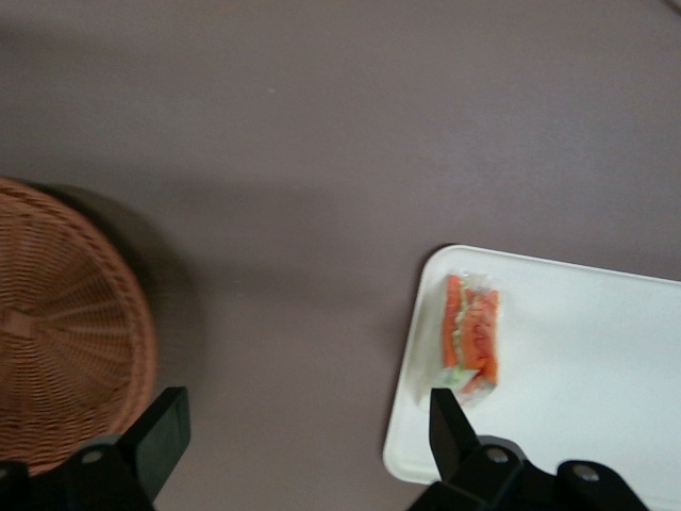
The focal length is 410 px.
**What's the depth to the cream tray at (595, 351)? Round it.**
about 16 inches

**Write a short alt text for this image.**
Black gripper fingers above a plain surface with objects on either side.

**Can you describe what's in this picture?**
A robot gripper's black fingers reach in over a plain grey-brown surface that holds a woven item and a pale rectangular item with a small wrapped thing on it.

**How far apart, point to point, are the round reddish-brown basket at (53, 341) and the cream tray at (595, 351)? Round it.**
about 22 inches

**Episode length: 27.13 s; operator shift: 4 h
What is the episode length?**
27.13 s

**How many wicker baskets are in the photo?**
One

